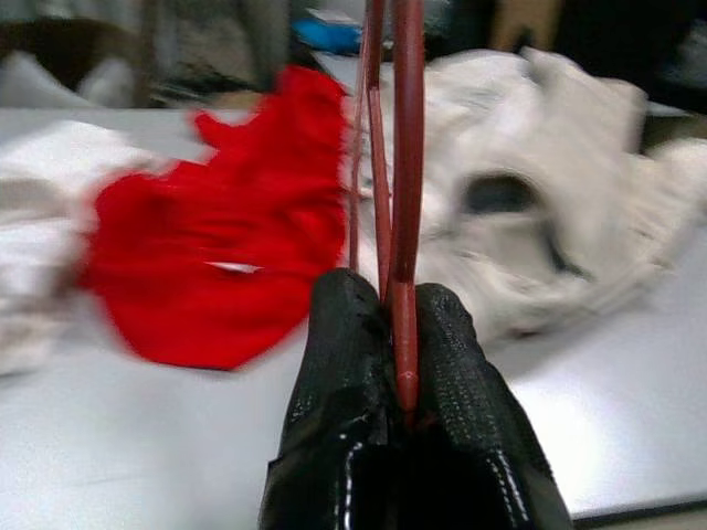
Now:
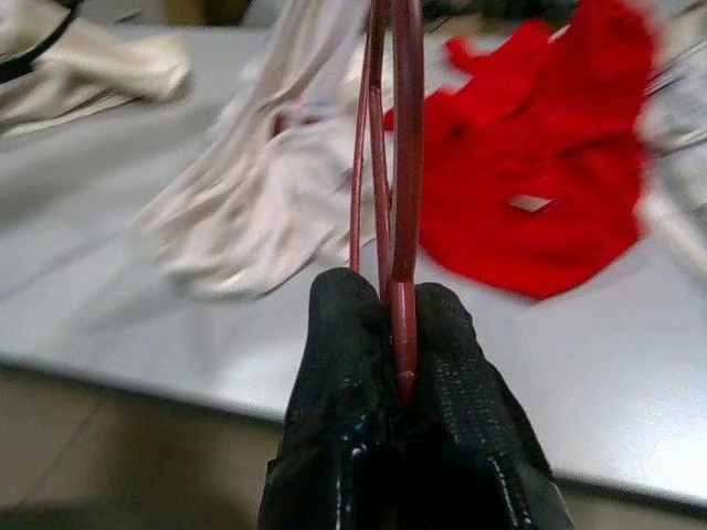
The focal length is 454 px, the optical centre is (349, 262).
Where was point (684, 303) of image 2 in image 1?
hidden
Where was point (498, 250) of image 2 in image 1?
[197, 322]
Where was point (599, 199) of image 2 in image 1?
[302, 253]
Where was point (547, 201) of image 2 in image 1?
[248, 264]
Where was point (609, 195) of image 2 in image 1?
[311, 249]
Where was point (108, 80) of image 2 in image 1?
out of view
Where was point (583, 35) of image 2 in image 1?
[286, 106]
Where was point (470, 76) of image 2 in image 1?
[211, 145]
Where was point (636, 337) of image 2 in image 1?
hidden
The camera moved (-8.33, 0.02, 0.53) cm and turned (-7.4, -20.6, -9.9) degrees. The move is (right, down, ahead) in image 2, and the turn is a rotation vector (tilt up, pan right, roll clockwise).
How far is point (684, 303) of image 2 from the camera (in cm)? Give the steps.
Same point in image 1: hidden, so can't triangulate
Depth ~ 25.4 cm
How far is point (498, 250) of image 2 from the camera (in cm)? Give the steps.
Same point in image 1: (197, 322)
Lens distortion: small
Without the rotation = (197, 322) rotated by (7.4, 20.6, 9.9) degrees = (363, 249)
Parallax in x = 363 - 498 = -135 px
Pixels from centre = 363 - 349 = 14 px
Depth = (focal length * move right - pixels from centre * move ahead) / parallax = (454 * (-8.33) - 14 * 0.53) / (-135) = (-3781.82 - 7.42) / (-135) = -3789.24 / (-135) = 28.1 cm
